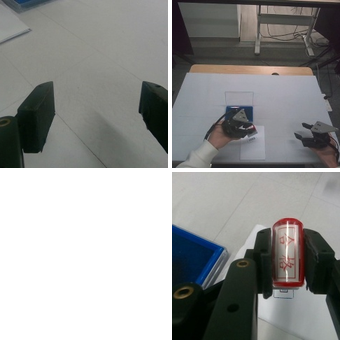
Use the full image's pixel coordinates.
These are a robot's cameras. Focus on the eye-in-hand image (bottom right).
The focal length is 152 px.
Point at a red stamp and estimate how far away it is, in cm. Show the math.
Pixel: (287, 256)
Edge pixels: (287, 218), (287, 288)
Size in the image = 288 - 218 = 70 px
Real size: about 4.8 cm
Distance = focal length * real size / size in the image = 152 * 4.8 / 70 = 10.4 cm
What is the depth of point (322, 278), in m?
0.087
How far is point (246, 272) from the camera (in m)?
0.073
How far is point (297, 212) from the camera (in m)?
0.229
